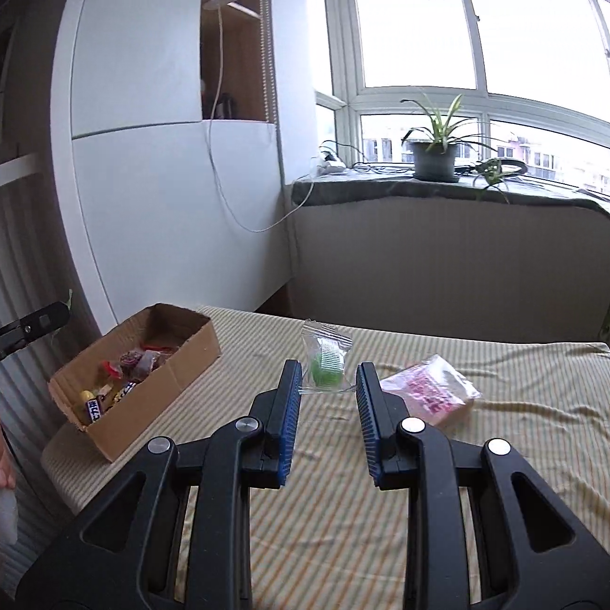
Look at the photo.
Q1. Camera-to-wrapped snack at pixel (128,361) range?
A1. around 36.3 cm

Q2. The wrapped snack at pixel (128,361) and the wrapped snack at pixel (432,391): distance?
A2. around 42.6 cm

